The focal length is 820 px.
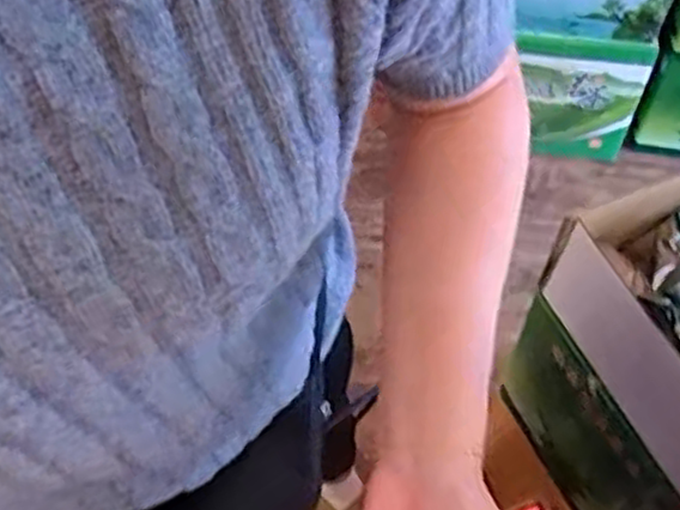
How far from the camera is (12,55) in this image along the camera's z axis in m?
0.216

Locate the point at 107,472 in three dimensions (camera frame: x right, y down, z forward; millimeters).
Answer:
(-103, 97, 375)

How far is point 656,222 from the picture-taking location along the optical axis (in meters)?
0.881

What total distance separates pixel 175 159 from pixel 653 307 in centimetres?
58.5

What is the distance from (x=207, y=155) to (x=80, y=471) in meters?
0.174

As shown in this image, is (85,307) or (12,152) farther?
(85,307)

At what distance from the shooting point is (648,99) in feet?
5.269

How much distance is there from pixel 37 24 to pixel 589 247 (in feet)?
2.085

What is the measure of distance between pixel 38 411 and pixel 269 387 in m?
0.181

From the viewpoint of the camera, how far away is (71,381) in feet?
0.930

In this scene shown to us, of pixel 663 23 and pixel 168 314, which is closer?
pixel 168 314

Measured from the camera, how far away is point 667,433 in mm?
733

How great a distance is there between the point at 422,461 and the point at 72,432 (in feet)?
0.537

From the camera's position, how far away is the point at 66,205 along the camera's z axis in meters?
0.247

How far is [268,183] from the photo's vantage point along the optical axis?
10.70 inches

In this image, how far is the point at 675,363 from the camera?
0.701 meters

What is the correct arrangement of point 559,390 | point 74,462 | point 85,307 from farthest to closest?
point 559,390 > point 74,462 > point 85,307

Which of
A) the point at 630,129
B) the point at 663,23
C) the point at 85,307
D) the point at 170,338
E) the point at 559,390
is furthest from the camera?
the point at 630,129

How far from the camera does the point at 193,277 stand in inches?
10.78

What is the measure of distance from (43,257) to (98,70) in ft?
0.195

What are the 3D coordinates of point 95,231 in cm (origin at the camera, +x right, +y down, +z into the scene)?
(-7.2, -0.7, 25.4)

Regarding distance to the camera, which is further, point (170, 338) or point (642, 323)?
point (642, 323)

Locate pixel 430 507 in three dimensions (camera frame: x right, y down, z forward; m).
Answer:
(0.044, 0.122, 0.393)
